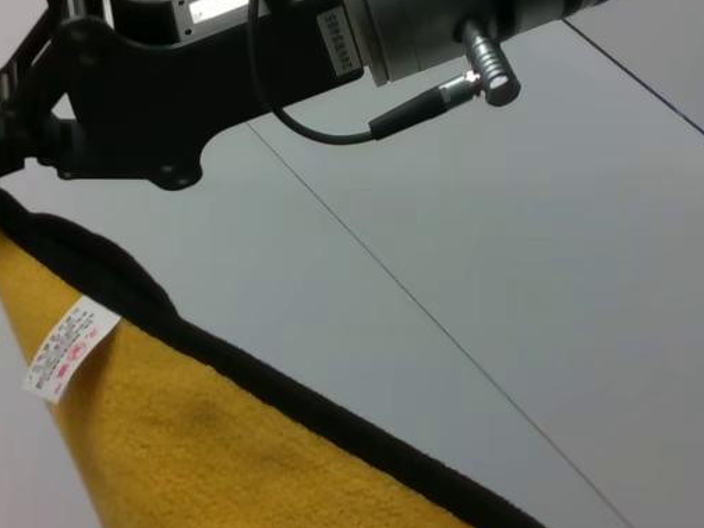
* **pixel (674, 517) range from camera (cm):** 52.2
* **camera-nearest of pixel (188, 35) and pixel (402, 364):** pixel (188, 35)
* **depth reading for pixel (621, 252) (cm):** 65.3
* **nearer item, pixel (569, 137) vs pixel (473, 261):** pixel (473, 261)
* **distance from camera to pixel (469, 181) (cm):** 66.9
